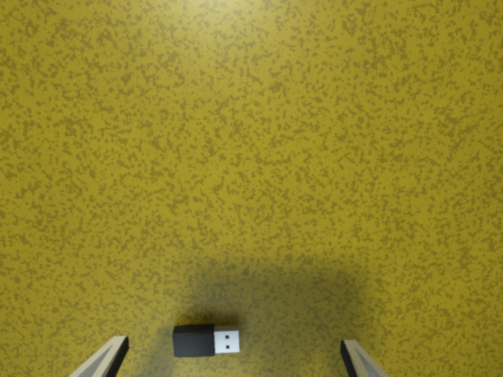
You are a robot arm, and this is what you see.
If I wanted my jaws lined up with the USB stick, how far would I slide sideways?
left 17 millimeters
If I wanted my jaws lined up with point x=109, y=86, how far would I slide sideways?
left 54 millimeters
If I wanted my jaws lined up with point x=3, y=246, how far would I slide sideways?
left 108 millimeters
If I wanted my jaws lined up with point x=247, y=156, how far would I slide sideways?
right 4 millimeters
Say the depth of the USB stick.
182 millimeters
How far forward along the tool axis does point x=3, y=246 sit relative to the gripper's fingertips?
63 millimeters
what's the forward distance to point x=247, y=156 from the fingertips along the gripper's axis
65 millimeters
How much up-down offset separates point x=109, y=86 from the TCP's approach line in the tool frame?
up 77 millimeters
